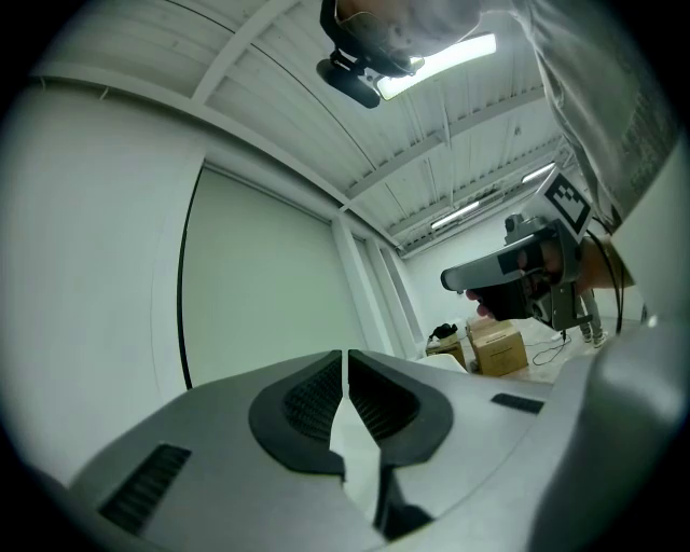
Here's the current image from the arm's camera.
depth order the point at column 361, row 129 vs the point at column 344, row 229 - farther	the point at column 344, row 229
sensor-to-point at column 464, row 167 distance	2.44 metres
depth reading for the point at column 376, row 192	2.44 metres
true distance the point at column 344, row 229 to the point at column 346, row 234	0.09 metres
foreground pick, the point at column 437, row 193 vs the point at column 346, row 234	the point at column 346, row 234
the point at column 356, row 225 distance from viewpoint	2.69 metres
